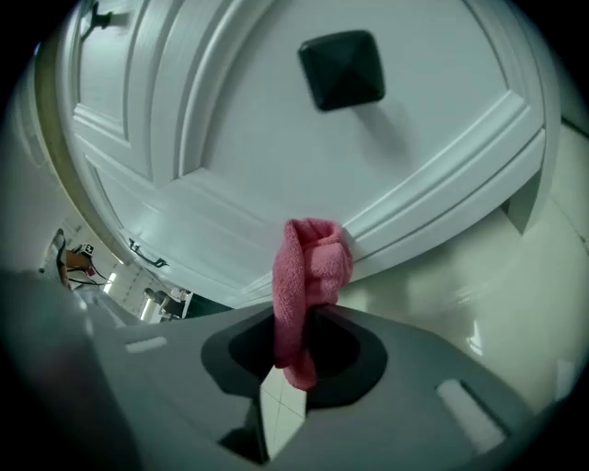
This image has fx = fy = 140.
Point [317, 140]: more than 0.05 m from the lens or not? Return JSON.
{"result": true}
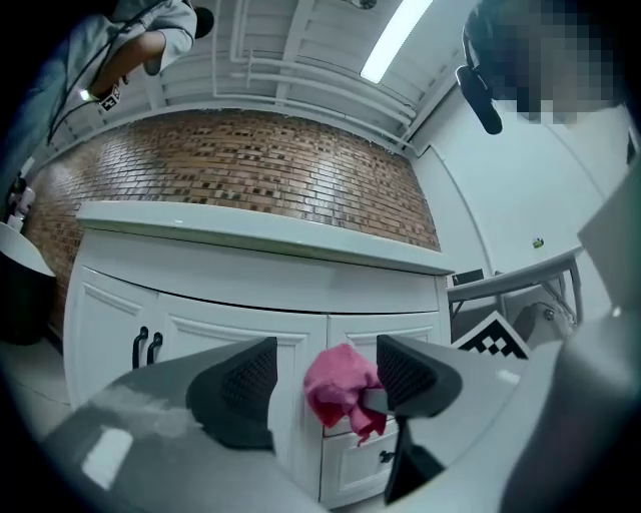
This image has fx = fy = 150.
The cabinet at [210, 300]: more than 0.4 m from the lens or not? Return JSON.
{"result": false}
